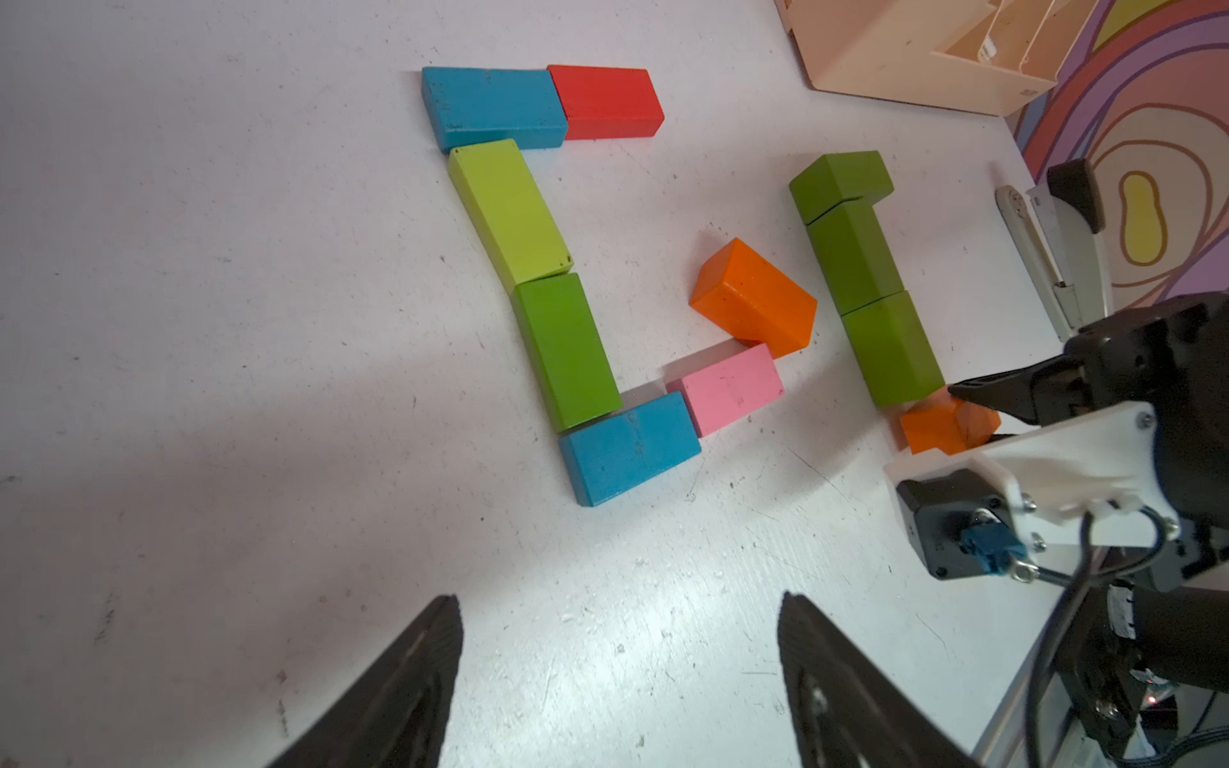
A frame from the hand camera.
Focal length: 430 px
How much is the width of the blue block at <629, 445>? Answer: approximately 0.029 metres
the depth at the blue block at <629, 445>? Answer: approximately 0.183 metres
